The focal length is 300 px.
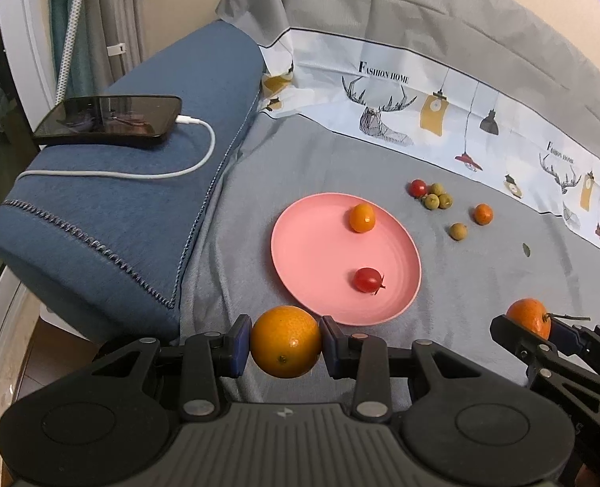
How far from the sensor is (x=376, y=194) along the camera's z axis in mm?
473

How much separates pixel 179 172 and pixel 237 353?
0.612 feet

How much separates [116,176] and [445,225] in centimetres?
47.4

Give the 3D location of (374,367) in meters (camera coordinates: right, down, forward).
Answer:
(0.022, 0.036, 0.079)

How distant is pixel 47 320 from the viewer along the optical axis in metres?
0.610

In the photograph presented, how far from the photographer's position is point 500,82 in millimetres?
537

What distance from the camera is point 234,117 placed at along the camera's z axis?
16.40 inches

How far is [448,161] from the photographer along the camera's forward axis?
572 mm

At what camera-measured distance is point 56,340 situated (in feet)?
1.927

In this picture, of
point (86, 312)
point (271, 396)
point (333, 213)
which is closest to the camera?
point (86, 312)

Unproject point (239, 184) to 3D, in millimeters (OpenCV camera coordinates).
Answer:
(-83, -82, 395)

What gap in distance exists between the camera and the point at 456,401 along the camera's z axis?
2.26 inches

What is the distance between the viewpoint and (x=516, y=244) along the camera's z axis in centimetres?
46.6

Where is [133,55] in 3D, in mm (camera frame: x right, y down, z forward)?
(-520, -607, 687)

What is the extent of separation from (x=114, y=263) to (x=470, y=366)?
225 millimetres

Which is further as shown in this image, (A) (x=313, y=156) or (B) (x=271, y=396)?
(A) (x=313, y=156)

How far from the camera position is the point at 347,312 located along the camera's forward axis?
33.1 centimetres

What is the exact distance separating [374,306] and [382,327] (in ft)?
0.087

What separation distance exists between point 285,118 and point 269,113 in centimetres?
3.8

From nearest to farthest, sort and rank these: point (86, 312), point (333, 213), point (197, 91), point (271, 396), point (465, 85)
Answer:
point (86, 312)
point (271, 396)
point (197, 91)
point (333, 213)
point (465, 85)

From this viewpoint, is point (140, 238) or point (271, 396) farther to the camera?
point (271, 396)

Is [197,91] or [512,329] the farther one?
[197,91]

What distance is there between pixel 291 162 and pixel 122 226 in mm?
317
